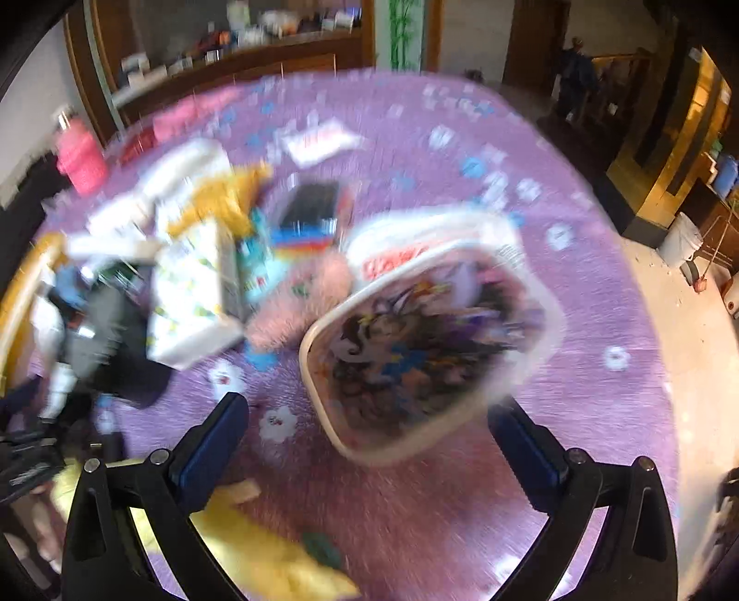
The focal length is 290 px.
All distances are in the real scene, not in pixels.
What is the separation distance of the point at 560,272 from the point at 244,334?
0.20 meters

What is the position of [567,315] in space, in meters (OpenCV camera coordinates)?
(0.129, 0.003, 0.151)

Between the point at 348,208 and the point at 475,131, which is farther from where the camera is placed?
the point at 475,131

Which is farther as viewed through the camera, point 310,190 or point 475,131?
point 475,131

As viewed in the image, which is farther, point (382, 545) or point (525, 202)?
point (525, 202)

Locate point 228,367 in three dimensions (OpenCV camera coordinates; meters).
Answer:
(-0.076, 0.031, 0.140)

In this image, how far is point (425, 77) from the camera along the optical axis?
424 millimetres

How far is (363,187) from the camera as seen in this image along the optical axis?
0.698ft

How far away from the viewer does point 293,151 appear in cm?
25.2

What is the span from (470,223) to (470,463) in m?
0.12

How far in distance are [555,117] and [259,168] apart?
3411 millimetres

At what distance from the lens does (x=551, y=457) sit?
0.06m

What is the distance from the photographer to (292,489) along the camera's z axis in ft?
0.36

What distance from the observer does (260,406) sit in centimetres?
12.9

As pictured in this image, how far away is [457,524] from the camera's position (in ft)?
0.32

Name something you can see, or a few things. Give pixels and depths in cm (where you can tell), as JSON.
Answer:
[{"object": "tissue pack", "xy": [194, 296], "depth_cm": 11.7}, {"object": "clear cartoon pouch", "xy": [429, 342]}]

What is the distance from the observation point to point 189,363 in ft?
0.42

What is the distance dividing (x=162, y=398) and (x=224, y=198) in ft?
0.42
